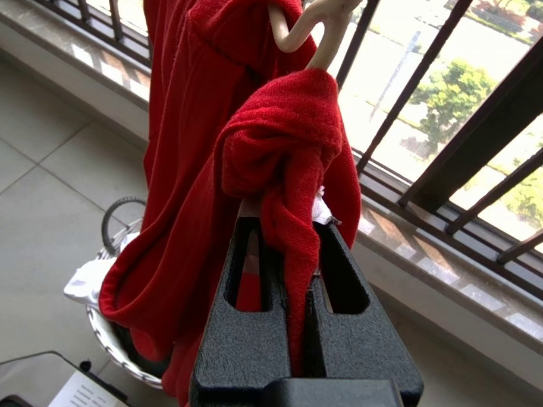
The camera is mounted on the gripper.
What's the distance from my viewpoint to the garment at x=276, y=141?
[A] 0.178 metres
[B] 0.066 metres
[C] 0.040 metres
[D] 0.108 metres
D
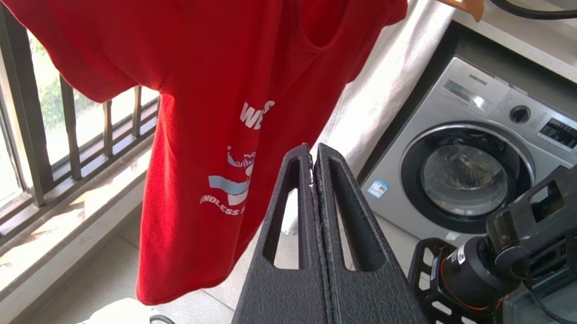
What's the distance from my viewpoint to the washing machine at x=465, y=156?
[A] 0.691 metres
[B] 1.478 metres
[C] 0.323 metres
B
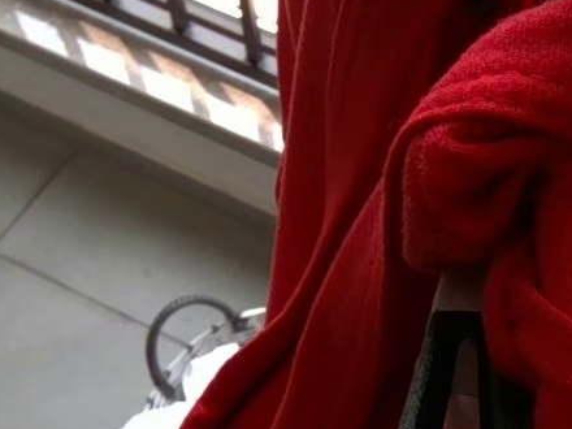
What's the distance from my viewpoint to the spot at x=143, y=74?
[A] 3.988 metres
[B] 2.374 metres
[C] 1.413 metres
C
